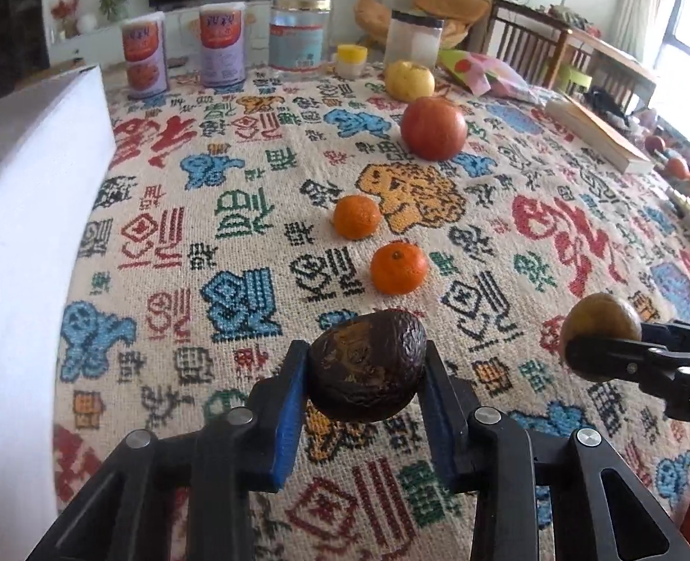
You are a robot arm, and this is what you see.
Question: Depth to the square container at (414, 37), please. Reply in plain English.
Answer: From the viewpoint of this photo, the square container at (414, 37) is 41.6 cm away.

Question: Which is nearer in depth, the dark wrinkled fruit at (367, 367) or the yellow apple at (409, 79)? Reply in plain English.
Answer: Depth-wise, of the dark wrinkled fruit at (367, 367) and the yellow apple at (409, 79), the nearer is the dark wrinkled fruit.

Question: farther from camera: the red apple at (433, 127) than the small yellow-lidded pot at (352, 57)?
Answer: no

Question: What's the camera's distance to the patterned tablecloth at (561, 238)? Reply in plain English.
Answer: Looking through the camera, the patterned tablecloth at (561, 238) is about 27.0 cm away.

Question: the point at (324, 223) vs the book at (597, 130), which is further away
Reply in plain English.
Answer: Ranking the point at (324, 223) and the book at (597, 130) by depth, the farther comes out as the book at (597, 130).

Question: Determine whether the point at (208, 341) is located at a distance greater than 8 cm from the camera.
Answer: yes

